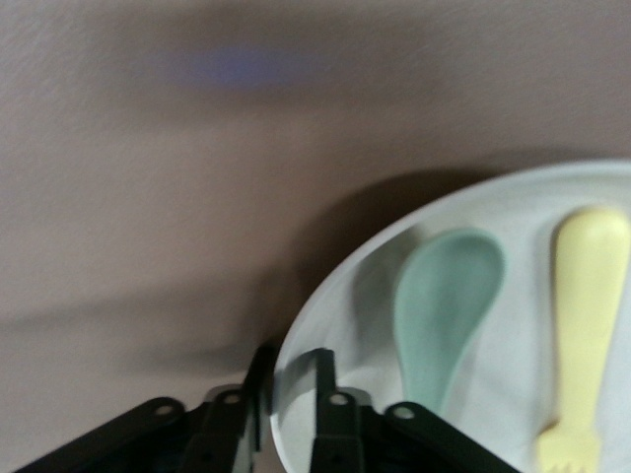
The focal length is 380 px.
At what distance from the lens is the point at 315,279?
0.478 ft

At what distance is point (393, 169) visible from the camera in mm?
130

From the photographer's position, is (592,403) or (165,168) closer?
(165,168)

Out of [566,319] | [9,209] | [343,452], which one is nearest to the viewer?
[343,452]

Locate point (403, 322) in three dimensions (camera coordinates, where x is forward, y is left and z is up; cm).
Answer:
(13.5, -3.0, -2.9)

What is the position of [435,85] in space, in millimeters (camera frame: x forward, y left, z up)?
(119, -36, 49)

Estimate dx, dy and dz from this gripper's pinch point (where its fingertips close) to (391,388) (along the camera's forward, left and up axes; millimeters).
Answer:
(-11, -40, 3)

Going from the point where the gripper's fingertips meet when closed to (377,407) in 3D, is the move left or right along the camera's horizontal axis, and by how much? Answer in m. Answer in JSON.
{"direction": "right", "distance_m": 0.034}

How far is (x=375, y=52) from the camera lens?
0.112 meters

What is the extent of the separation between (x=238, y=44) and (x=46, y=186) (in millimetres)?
71

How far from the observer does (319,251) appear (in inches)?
5.52

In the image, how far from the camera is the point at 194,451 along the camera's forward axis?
0.087 meters

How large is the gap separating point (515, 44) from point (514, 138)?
3.0cm

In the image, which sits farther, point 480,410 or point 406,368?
point 480,410

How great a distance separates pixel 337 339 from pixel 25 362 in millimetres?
116

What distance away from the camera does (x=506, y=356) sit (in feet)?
0.498

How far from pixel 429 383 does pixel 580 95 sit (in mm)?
115

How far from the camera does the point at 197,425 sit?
11.1 cm

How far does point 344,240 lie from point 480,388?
86 millimetres

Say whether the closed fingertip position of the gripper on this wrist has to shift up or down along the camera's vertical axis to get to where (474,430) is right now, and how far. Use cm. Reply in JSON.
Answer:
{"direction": "down", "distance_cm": 2.0}

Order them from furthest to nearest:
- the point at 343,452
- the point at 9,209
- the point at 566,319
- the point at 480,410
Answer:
the point at 480,410 → the point at 566,319 → the point at 9,209 → the point at 343,452

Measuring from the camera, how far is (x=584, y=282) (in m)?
0.133

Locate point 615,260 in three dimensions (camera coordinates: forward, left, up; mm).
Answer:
(129, -101, -7)

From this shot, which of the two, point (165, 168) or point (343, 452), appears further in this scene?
point (165, 168)

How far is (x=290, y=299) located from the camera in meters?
0.148

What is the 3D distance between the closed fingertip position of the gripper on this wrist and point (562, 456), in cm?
12.5

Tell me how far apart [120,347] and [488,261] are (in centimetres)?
13.7
